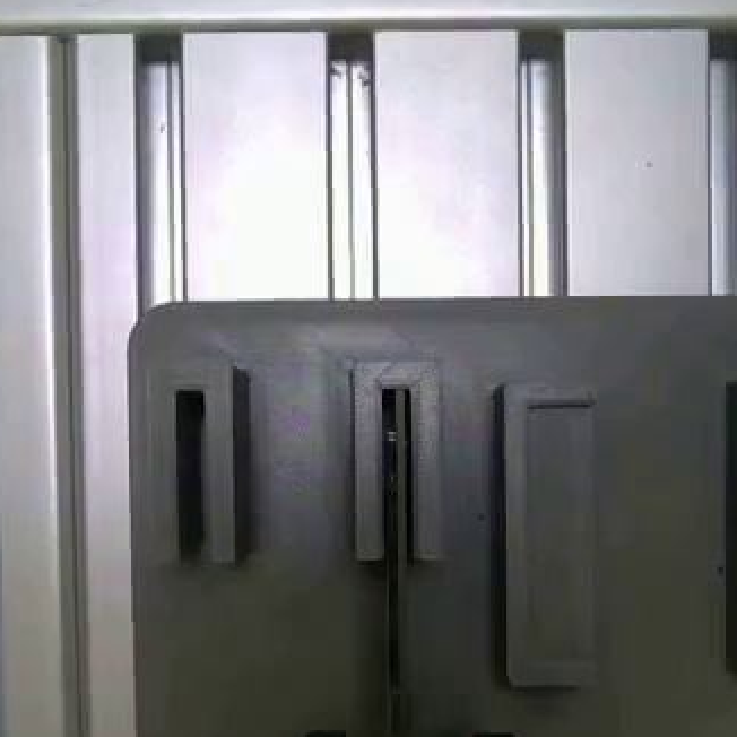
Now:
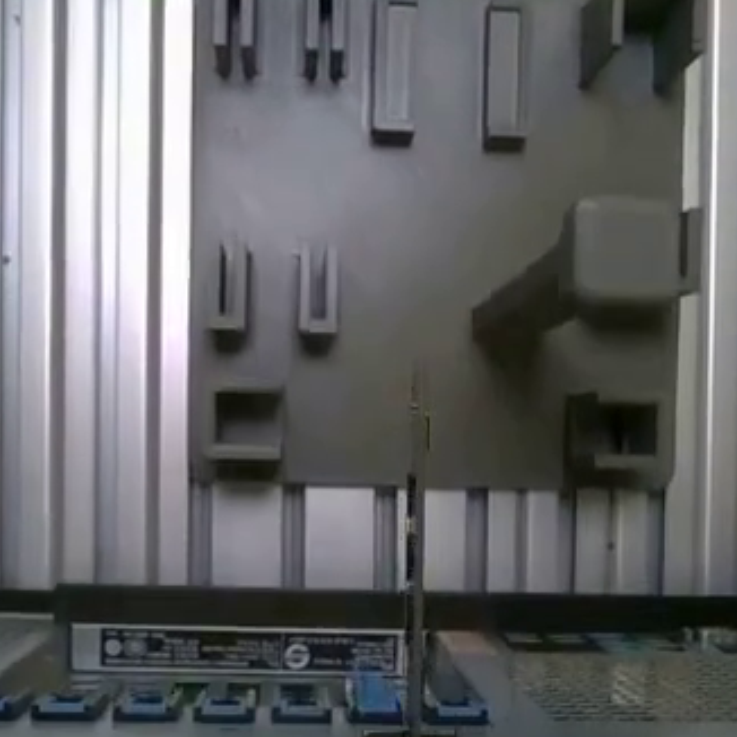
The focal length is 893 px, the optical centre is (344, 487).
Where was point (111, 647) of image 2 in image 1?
out of view
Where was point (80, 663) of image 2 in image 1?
out of view
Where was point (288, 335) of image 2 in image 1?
out of view
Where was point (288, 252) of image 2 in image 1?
out of view
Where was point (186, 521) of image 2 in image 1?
out of view
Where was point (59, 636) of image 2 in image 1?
out of view
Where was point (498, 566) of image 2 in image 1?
out of view
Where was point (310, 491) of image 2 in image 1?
out of view
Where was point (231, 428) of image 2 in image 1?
out of view
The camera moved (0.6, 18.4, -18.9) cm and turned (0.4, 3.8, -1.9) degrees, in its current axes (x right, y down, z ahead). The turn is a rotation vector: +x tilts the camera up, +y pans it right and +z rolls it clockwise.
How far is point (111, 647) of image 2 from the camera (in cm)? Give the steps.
Same point in image 1: out of view, so can't triangulate
Depth by eye ~ 35.5 cm
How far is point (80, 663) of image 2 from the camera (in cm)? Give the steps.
Same point in image 1: out of view, so can't triangulate
Depth by eye ~ 35.5 cm
